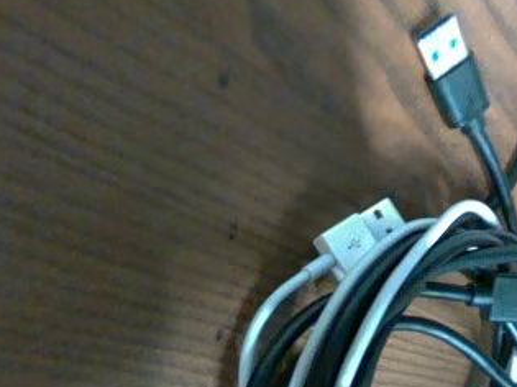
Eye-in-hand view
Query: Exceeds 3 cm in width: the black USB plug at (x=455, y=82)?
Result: No.
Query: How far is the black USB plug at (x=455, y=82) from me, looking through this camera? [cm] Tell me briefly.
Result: Looking through the camera, the black USB plug at (x=455, y=82) is about 15.2 cm away.
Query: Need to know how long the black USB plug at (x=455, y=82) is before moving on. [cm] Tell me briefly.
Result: The estimated length of the black USB plug at (x=455, y=82) is 3.0 cm.
